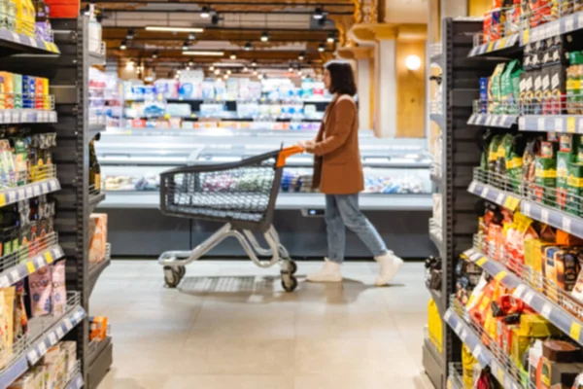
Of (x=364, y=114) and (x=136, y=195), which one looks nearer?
(x=136, y=195)

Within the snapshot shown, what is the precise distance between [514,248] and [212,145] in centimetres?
529

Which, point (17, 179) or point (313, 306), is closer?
point (17, 179)

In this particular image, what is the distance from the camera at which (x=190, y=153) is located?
309 inches

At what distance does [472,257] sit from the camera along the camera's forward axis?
11.3 ft

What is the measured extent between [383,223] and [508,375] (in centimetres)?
464

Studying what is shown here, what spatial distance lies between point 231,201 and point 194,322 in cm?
105

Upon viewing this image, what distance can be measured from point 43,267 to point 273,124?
9533 mm

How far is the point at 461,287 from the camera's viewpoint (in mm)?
3639

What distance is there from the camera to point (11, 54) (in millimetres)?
3666

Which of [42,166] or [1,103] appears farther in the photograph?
[42,166]

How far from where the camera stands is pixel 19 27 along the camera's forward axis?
3043mm

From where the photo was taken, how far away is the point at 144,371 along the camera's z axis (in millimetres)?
4238

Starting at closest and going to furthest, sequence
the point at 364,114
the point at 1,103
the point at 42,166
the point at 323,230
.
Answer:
the point at 1,103
the point at 42,166
the point at 323,230
the point at 364,114

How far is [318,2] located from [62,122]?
13824mm

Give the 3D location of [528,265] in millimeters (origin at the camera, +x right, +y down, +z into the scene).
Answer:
(842, 251, 2871)

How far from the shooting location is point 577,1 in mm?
2355

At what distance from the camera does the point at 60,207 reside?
3654 millimetres

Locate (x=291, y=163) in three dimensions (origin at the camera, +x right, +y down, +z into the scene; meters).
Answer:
(0.00, -0.29, 7.58)

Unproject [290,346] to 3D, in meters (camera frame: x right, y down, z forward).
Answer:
(-0.01, 0.89, 4.71)

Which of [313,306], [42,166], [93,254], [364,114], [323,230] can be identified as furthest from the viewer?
[364,114]

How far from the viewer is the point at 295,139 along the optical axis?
8789 millimetres

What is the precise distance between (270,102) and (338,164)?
7.47 metres
